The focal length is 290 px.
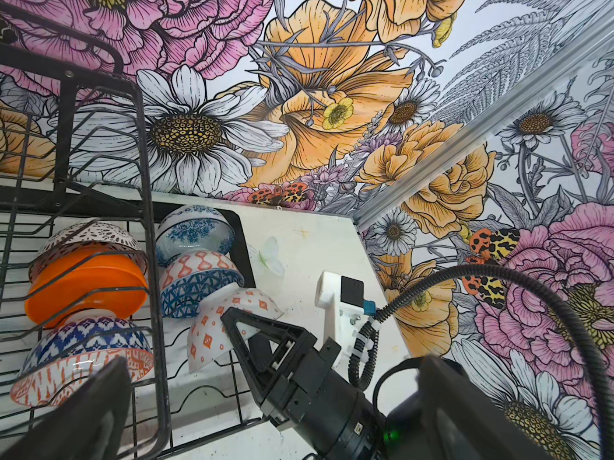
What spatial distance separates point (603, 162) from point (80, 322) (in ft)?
2.624

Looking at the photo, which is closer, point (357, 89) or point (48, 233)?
point (48, 233)

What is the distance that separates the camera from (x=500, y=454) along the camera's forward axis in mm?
74

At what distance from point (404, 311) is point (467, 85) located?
513 millimetres

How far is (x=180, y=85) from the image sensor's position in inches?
14.30

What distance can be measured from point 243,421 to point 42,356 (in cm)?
25.8

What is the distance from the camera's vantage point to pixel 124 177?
1.511ft

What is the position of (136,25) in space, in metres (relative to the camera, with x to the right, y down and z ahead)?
(-0.185, -0.208, 0.288)

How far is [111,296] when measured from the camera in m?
0.315

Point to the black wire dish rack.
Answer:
(148, 209)

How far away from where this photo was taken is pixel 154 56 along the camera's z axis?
32.1 cm

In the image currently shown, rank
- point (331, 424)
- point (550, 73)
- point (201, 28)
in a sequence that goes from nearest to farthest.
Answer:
point (331, 424) → point (201, 28) → point (550, 73)

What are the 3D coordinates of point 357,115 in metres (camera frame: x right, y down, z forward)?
(0.089, -0.195, 0.532)

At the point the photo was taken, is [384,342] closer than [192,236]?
No

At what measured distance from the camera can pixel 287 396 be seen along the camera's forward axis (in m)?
0.234

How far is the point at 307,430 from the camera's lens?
0.812ft

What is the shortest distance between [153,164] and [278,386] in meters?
0.385

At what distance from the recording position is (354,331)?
31.1 centimetres
